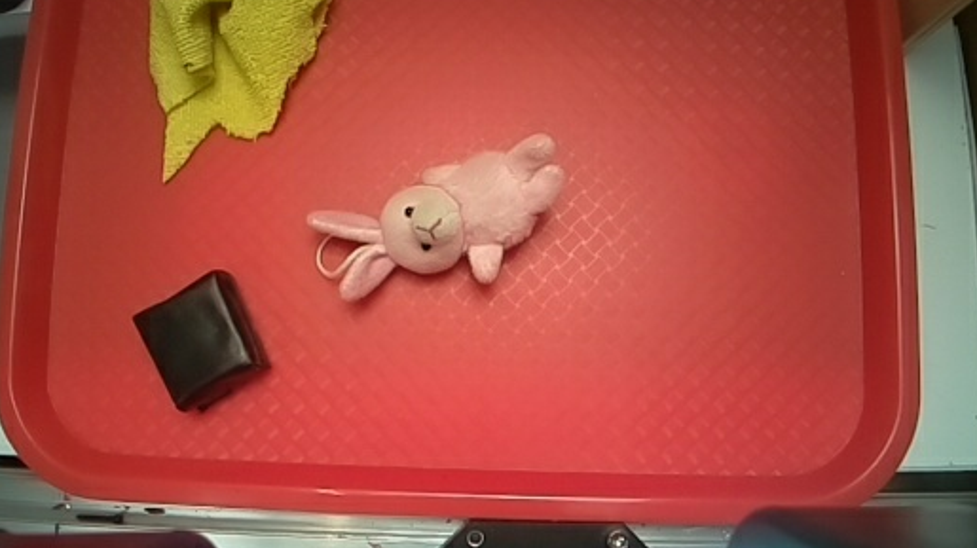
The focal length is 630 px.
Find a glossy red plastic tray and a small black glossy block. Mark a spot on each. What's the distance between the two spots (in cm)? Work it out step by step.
Glossy red plastic tray: pixel (712, 258), depth ≈ 28.4 cm
Small black glossy block: pixel (202, 340), depth ≈ 26.0 cm
Gap across the image ≈ 22.7 cm
Depth gap = 28.4 - 26.0 = 2.4 cm
Total distance = √(gap across the image² + depth gap²) = √(22.7² + 2.4²) = 22.8 cm
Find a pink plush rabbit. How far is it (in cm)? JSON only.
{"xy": [441, 222], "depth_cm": 24.6}
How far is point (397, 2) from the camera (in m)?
0.296
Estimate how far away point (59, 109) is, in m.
0.293
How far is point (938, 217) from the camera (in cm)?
28.7
